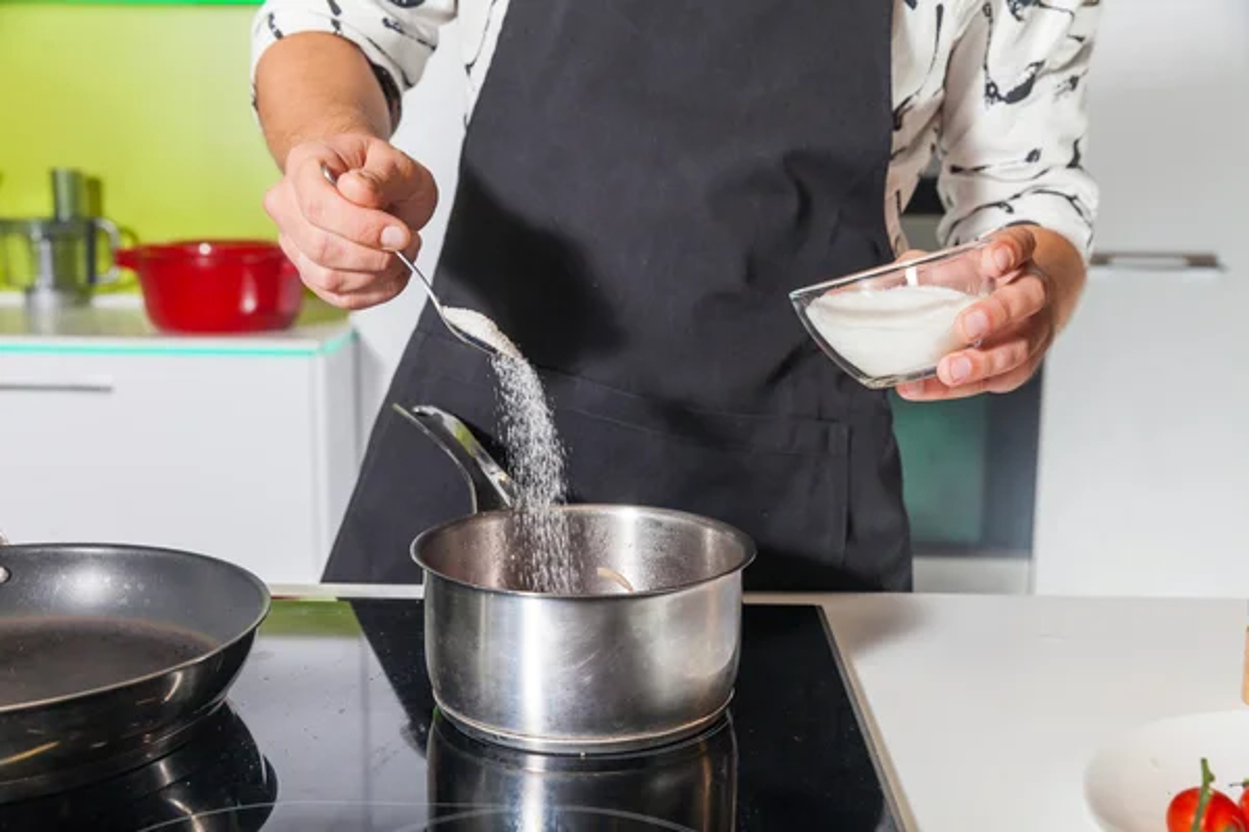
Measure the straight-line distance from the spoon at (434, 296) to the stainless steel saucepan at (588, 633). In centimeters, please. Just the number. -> 32
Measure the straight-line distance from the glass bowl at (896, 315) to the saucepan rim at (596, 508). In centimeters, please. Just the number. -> 20
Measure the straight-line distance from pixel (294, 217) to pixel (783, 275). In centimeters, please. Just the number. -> 35
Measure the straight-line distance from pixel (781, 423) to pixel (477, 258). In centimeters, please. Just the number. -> 22
